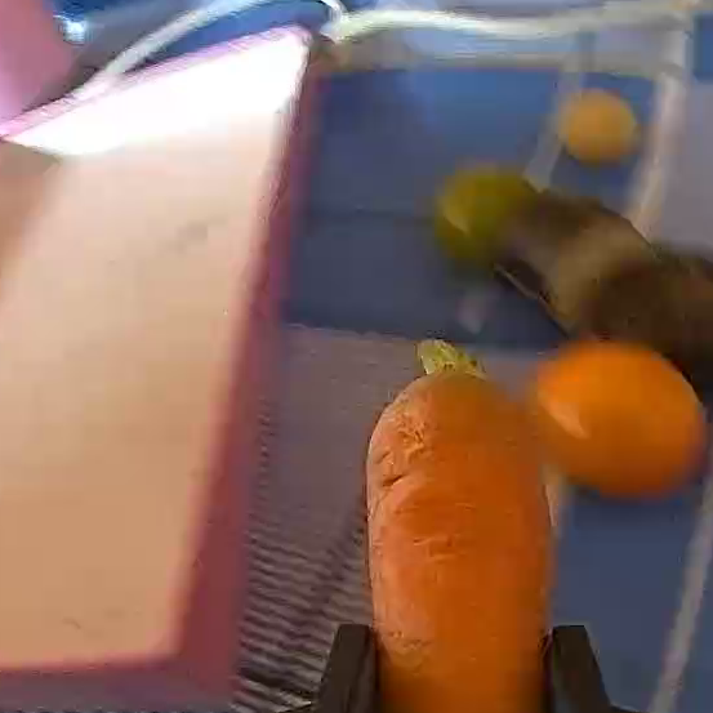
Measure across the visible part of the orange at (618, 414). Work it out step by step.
Actual span ≈ 3.4 cm
Edge pixels: (618, 343), (618, 497)
Span in the image = 497 − 343 = 154 px
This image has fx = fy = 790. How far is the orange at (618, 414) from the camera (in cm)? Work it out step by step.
Distance = focal length × actual span / span in the image = 790 × 3.4 / 154 = 17.4 cm
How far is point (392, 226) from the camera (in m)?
0.263
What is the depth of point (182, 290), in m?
0.261
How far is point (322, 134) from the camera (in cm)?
31.1
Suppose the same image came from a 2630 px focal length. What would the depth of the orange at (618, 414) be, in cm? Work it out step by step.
Distance = focal length × actual span / span in the image = 2630 × 3.4 / 154 = 58.1 cm
